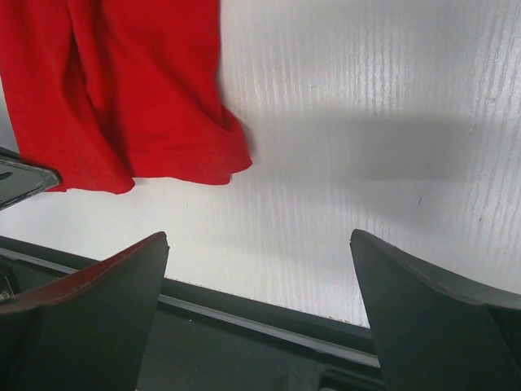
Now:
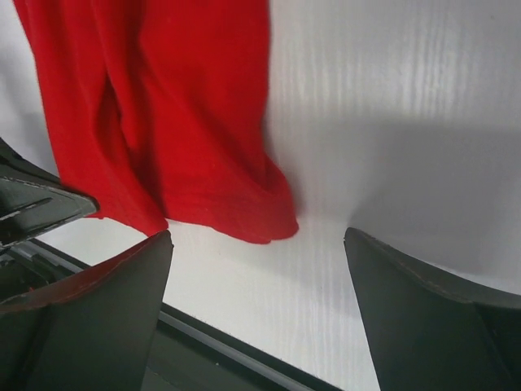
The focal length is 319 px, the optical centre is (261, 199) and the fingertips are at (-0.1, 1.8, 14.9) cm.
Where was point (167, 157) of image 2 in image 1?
[132, 117]
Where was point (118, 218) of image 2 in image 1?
[84, 186]
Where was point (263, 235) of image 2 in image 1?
[223, 173]
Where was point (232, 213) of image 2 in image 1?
[195, 159]
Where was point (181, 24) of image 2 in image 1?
out of view
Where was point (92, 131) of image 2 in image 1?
[60, 92]
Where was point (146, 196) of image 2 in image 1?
[113, 155]
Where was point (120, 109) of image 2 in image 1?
[85, 72]
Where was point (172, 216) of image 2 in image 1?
[138, 174]
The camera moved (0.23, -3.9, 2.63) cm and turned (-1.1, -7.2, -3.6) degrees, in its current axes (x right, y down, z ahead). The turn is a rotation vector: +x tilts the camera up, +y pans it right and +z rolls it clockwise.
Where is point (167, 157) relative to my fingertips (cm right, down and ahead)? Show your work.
Same point in image 1: (132, 117)
Lens distortion: small
With the camera's turn undone = (132, 117) rotated by (1.1, 7.2, 3.6) degrees = (181, 107)
Disparity in y = 107 - 157 = -50 px
Pixels from centre = 107 - 199 = -92 px
Depth = (focal length × move down - pixels from centre × move ahead) / disparity = (319 × (-3.9) - (-92) × 2.63) / (-50) = (-1244.1 - (-241.96)) / (-50) = -1002.14 / (-50) = 20.0 cm
Right of the camera = (x - centre x) × depth / focal length = (167 - 261) × 20.0 / 319 = -5.9 cm
Down from the camera = (y - centre y) × depth / focal length = (157 - 199) × 20.0 / 319 = -2.6 cm
Offset = (right, down, depth) - fingertips = (-5.9, -2.6, 20.0) - (-0.1, 1.8, 14.9) = (-5.8, -4.4, 5.1) cm
Between the fingers? no
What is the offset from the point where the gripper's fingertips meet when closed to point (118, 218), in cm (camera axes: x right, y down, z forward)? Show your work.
Same point in image 1: (84, 186)
Lens distortion: small
With the camera's turn undone = (84, 186) rotated by (1.1, 7.2, 3.6) degrees = (134, 172)
Disparity in y = 172 - 218 = -46 px
Pixels from centre = 172 - 199 = -27 px
Depth = (focal length × move down - pixels from centre × move ahead) / disparity = (319 × (-3.9) - (-27) × 2.63) / (-46) = (-1244.1 - (-71.01)) / (-46) = -1173.09 / (-46) = 25.5 cm
Right of the camera = (x - centre x) × depth / focal length = (118 - 261) × 25.5 / 319 = -11.4 cm
Down from the camera = (y - centre y) × depth / focal length = (218 - 199) × 25.5 / 319 = 1.5 cm
Offset = (right, down, depth) - fingertips = (-11.4, 1.5, 25.5) - (-0.1, 1.8, 14.9) = (-11.3, -0.3, 10.6) cm
Between the fingers? no
